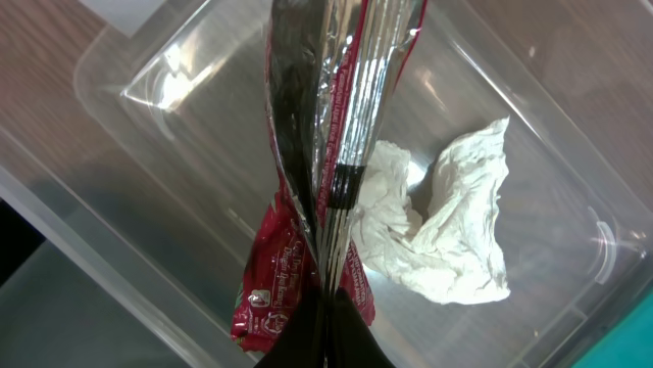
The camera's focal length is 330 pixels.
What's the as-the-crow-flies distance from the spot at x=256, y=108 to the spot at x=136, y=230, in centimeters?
9.7
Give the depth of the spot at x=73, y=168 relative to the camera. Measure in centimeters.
18.4
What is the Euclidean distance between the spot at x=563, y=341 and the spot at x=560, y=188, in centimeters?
9.5
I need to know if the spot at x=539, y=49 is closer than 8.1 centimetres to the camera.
No
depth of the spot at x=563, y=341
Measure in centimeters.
20.3
